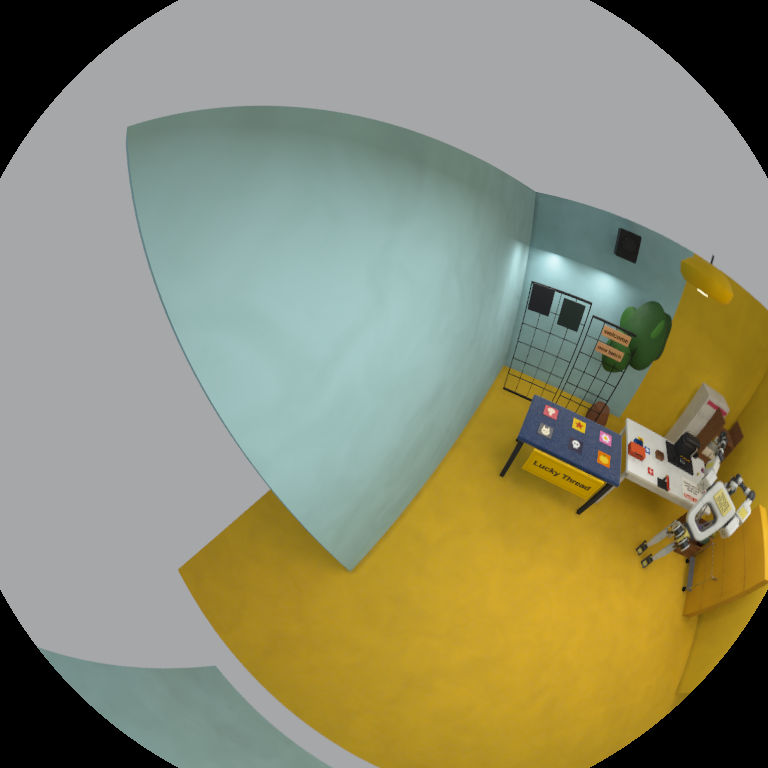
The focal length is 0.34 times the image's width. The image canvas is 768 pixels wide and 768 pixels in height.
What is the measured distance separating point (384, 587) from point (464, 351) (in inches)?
83.25

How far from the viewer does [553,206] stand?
7.449ft

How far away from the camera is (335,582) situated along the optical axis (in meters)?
1.859

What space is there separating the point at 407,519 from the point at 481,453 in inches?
46.42

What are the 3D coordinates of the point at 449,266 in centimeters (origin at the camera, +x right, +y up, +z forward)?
(32.0, 57.5, 117.0)

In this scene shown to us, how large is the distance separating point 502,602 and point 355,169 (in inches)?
115.97

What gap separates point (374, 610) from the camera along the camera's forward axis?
5.437 ft

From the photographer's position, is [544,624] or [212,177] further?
[544,624]

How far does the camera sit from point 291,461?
0.809 metres

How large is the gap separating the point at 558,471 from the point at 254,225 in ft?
8.718

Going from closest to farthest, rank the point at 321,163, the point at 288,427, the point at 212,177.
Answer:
the point at 212,177 → the point at 321,163 → the point at 288,427

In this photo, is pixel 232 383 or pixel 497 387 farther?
pixel 497 387

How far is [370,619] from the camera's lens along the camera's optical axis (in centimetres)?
159.1

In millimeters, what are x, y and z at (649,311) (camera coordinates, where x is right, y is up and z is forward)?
(2994, 818, 1788)

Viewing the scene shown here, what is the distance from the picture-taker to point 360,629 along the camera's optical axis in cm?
151.7

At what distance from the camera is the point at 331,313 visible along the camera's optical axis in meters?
0.710

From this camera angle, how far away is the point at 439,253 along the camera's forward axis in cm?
104.7

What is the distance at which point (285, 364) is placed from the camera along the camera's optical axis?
0.649m

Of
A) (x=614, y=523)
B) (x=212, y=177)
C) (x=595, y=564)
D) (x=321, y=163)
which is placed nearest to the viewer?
(x=212, y=177)

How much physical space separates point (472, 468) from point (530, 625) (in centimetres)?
184.7

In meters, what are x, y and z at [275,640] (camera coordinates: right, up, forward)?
(-0.947, -2.239, 1.360)

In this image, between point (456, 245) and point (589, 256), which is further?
point (589, 256)

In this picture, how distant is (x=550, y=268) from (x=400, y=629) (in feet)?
14.272
